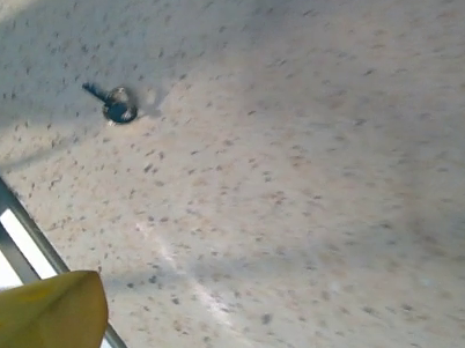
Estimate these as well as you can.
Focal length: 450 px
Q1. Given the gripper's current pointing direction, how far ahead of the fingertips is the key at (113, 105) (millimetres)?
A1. 167 millimetres from the fingertips.

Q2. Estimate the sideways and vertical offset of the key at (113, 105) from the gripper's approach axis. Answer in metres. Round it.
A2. Shift 0.10 metres left and 0.03 metres down.

